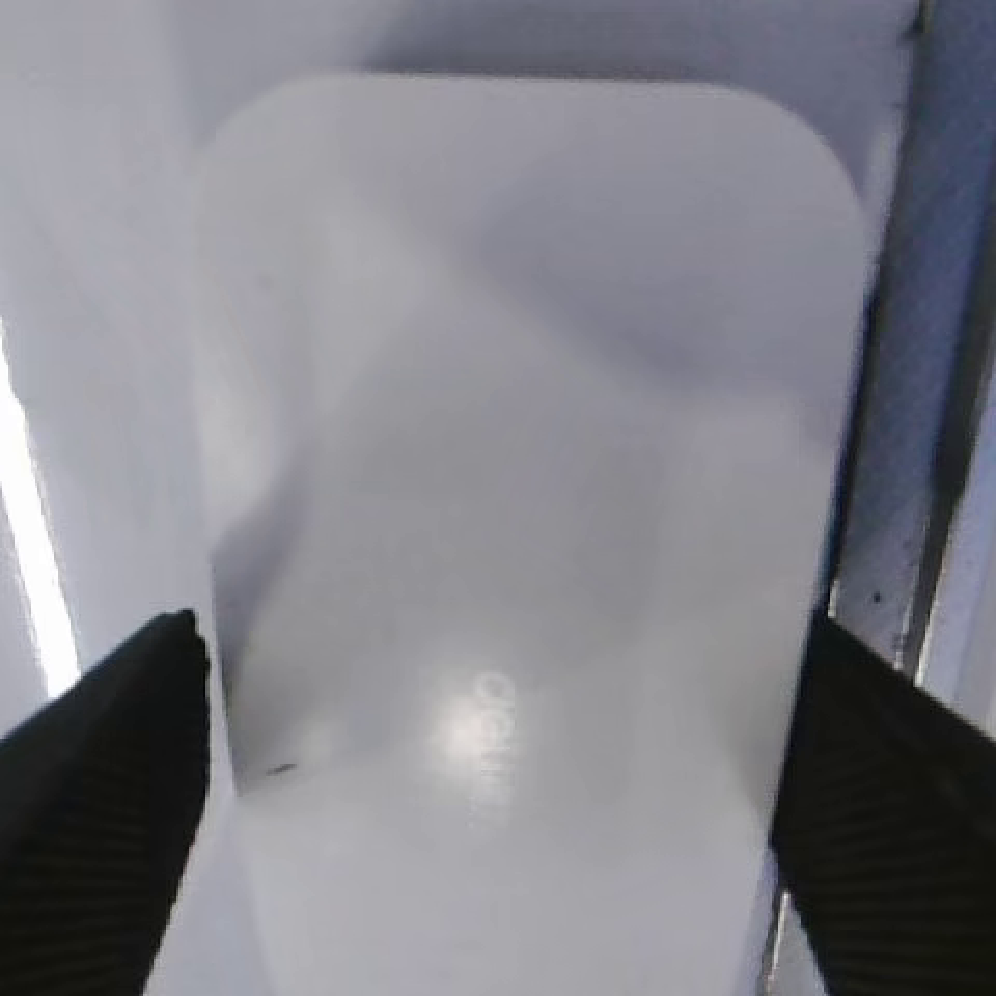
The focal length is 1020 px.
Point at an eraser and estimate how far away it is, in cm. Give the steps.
Pixel: (523, 476)
Opposite edges: (220, 535), (824, 535)
Apparent size = 824 - 220 = 604 px
Actual size ≈ 5.9 cm
Depth = focal length · actual size / apparent size = 1020 · 5.9 / 604 = 10.0 cm
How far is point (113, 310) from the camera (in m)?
0.134
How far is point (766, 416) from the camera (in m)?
0.095
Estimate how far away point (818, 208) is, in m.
0.089
